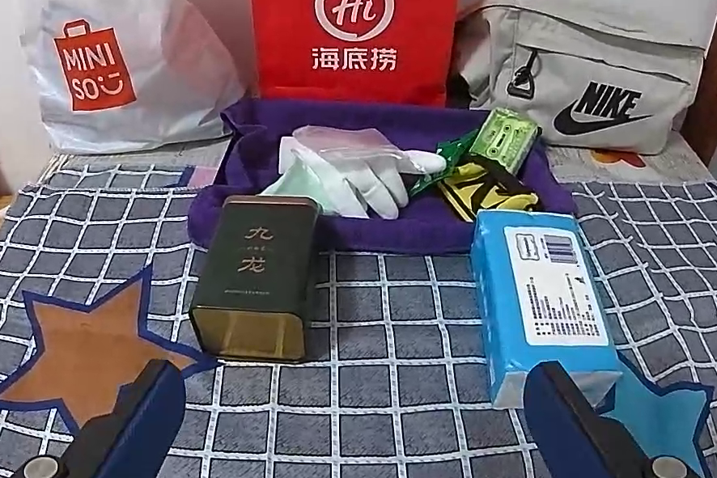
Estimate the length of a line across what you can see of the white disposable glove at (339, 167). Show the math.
Physical size ≈ 12.7 cm
Endpoints: (280, 148), (405, 188)
Size in the image = √((405 - 280)² + (188 - 148)²) = 131 px
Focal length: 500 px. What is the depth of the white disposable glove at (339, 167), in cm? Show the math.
Depth = focal length · physical size / size in the image = 500 · 12.7 / 131 = 48.5 cm
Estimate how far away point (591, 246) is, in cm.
46.3
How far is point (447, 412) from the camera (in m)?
0.333
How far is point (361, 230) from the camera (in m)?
0.428
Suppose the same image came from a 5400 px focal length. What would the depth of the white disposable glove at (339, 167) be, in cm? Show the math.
Depth = focal length · physical size / size in the image = 5400 · 12.7 / 131 = 523.5 cm
